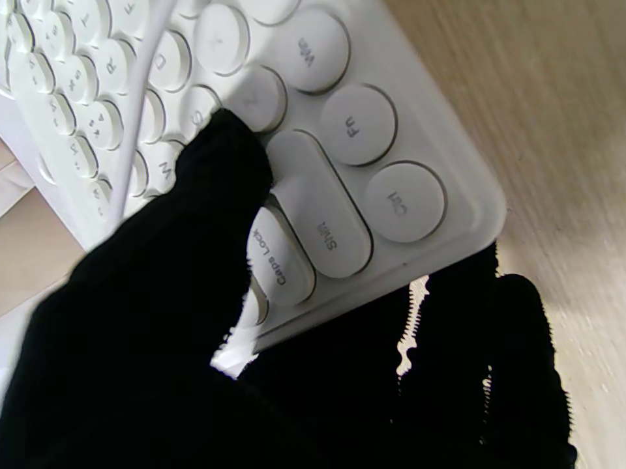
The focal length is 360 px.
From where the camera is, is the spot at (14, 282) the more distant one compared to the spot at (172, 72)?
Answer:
Yep
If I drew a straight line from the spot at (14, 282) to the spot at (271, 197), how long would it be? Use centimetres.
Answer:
40.7
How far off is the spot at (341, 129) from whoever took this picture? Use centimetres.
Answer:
9.0
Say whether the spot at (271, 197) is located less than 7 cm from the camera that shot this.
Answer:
Nope
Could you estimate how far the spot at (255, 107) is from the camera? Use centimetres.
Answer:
9.9
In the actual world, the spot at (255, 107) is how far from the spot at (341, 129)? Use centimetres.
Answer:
2.7
